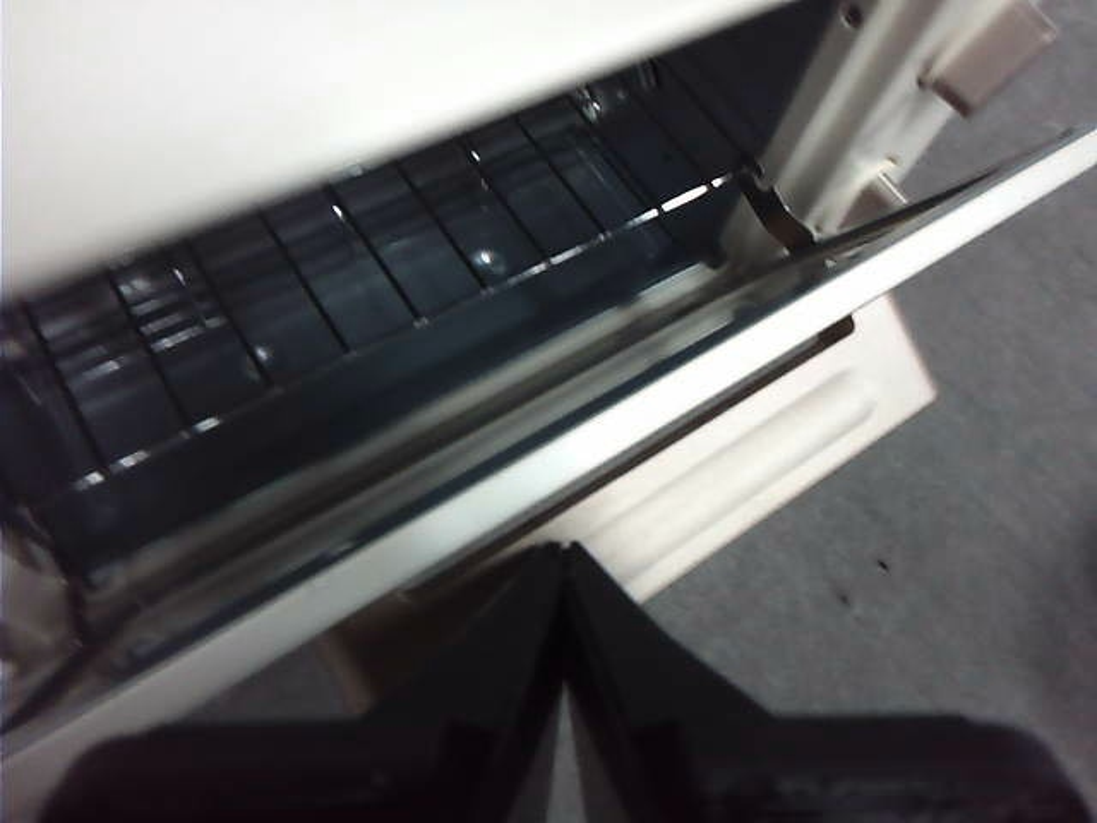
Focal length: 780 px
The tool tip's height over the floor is 179 mm.
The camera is 302 mm above the floor.
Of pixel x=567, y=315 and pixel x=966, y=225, pixel x=567, y=315 is lower.
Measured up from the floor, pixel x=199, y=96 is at 203 mm.
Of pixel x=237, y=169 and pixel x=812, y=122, pixel x=812, y=122 is lower.
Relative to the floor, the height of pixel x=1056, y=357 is 0 mm.
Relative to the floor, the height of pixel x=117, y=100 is 204 mm.
